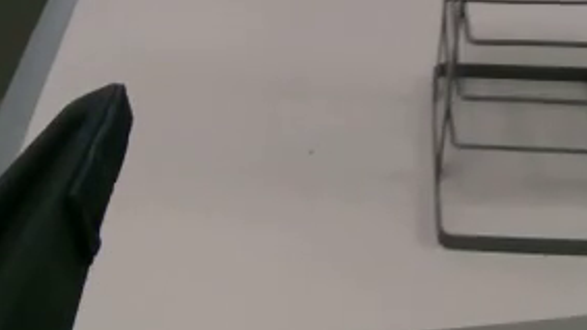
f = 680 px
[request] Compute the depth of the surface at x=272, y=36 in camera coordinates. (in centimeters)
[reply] 48.0
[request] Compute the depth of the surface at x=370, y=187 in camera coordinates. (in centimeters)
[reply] 37.2
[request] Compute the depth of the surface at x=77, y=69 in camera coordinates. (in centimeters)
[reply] 46.3
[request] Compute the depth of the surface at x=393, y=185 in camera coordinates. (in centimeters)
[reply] 37.1
